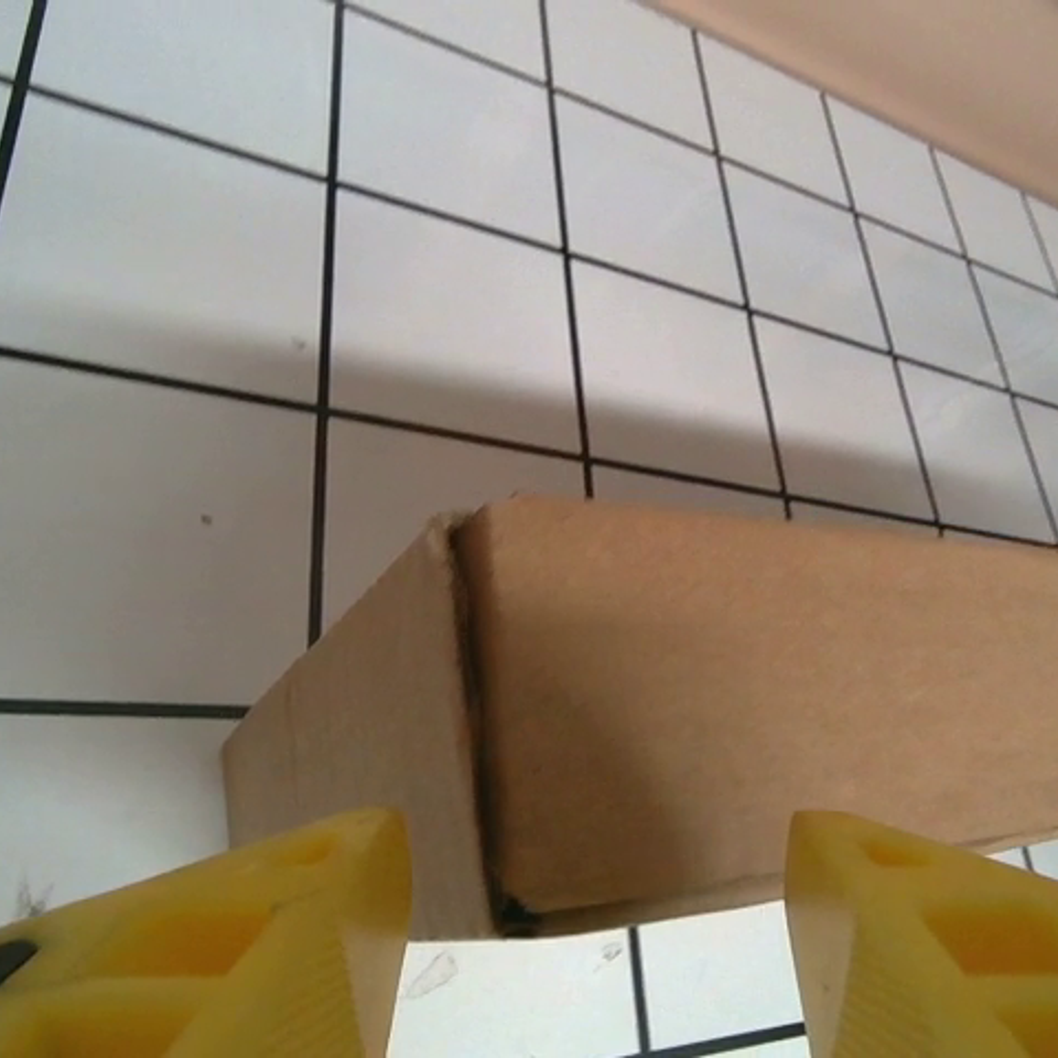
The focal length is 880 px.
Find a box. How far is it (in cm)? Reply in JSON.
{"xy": [596, 695], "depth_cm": 10.4}
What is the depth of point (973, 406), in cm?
48.8
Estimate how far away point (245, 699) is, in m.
0.240
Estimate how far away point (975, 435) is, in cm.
47.7
